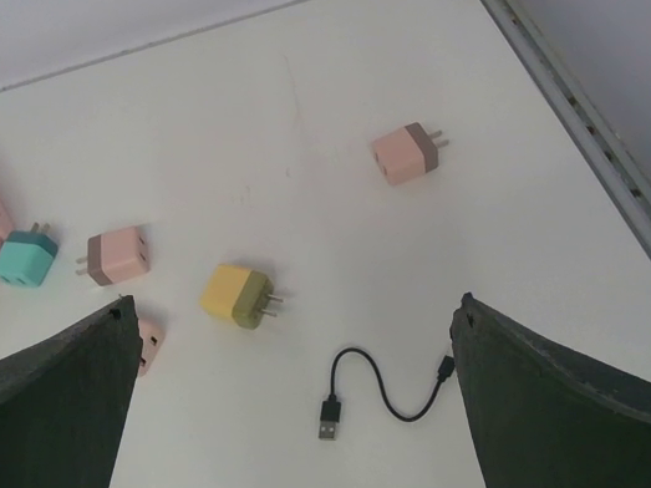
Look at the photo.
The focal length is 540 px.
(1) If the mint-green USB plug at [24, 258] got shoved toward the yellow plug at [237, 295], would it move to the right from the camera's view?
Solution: Yes
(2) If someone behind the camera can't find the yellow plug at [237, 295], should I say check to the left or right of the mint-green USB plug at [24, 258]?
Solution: Right
